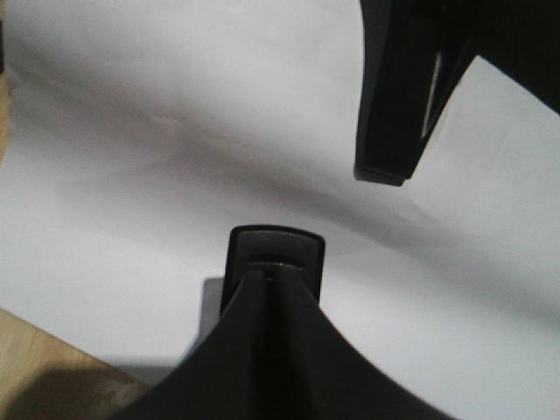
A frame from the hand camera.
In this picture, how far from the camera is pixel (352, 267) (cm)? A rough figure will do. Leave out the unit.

21

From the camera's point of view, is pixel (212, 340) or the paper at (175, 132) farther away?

paper at (175, 132)

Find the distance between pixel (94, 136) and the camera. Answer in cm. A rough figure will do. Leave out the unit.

21

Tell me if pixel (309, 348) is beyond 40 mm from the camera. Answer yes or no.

yes

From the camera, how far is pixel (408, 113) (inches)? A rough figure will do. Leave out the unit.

6

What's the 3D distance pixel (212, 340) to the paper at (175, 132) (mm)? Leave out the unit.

156

